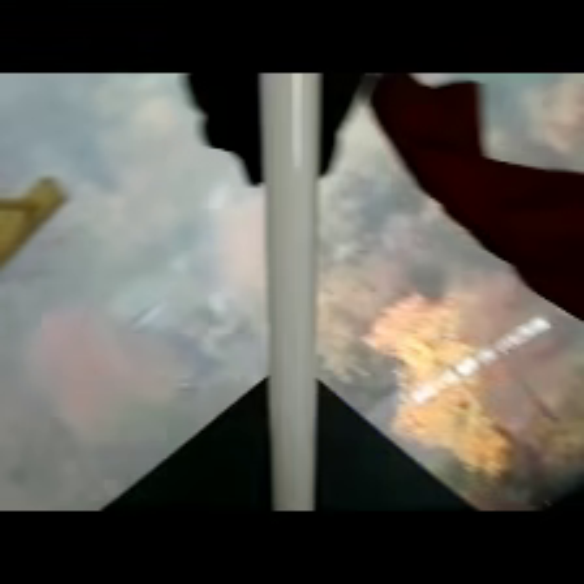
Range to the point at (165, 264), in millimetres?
About 416 millimetres.

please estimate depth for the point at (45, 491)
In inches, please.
About 17.8 inches.

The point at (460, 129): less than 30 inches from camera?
Yes.

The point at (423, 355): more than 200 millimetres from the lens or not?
Yes.

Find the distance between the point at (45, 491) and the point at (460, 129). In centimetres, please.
About 37.3 centimetres.

